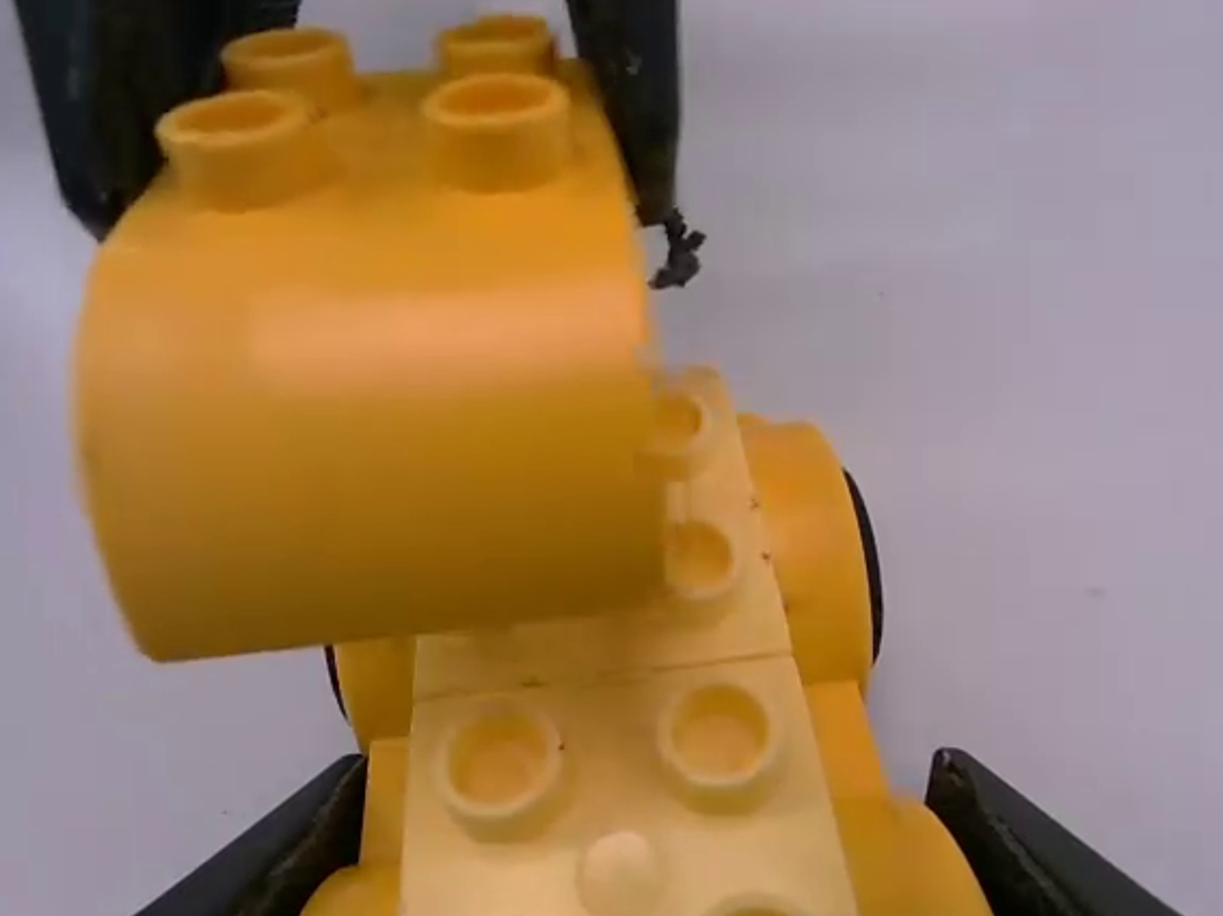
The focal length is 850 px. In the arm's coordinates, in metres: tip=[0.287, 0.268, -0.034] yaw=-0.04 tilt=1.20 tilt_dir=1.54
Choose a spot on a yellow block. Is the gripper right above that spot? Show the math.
Yellow block: pixel (364, 361)
Going straight down, the gripper lands at: (659, 802)
Offset right in the image ≈ -0.015 m
Offset up in the image ≈ -0.002 m
Image right, in the arm's axes = (cos(yaw), sin(yaw)) = (cos(-0.04), sin(-0.04)) = (0.999, -0.040)
Image up, in the arm's axes = (-sin(yaw), cos(yaw)) = (0.040, 0.999)
Move = offset right × image right + offset up × image up = -0.015 × (0.999, -0.040) + (-0.002) × (0.040, 0.999) = (-0.015, -0.001) m
New position = tip + move = (0.287, 0.268) + (-0.015, -0.001) = (0.272, 0.267) m
Distance to move = √((-0.015)² + (-0.001)²) = 0.015 m
Lined up (within 0.02 m)? 0.015 < 0.02, so yes
